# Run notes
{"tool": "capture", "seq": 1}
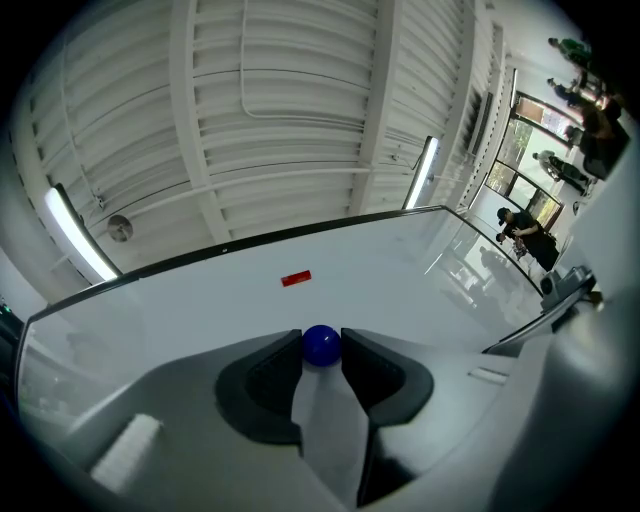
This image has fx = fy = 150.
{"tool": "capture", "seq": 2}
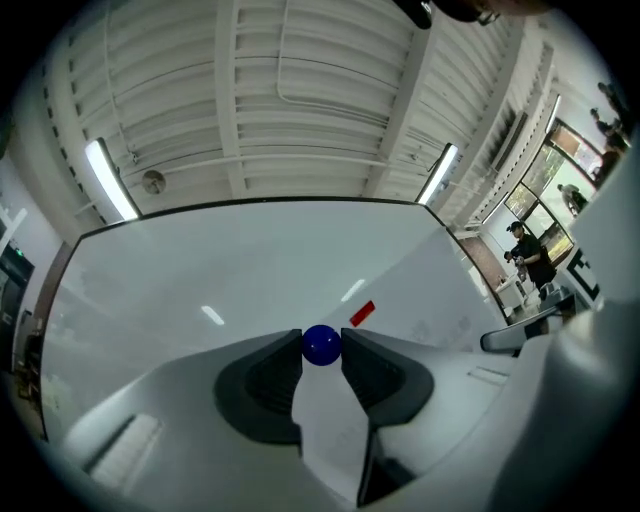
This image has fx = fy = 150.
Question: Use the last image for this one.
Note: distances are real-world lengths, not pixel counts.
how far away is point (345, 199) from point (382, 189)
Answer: 1.58 m.

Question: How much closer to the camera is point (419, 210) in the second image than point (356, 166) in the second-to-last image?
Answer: 1.04 m.

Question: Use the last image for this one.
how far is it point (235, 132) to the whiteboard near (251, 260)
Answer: 1.29 m.

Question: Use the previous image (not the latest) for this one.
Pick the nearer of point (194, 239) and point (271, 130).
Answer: Point (271, 130).

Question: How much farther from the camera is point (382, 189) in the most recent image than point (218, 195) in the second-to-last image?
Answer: 0.55 m.

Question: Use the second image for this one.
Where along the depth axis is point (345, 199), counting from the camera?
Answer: 0.37 m.

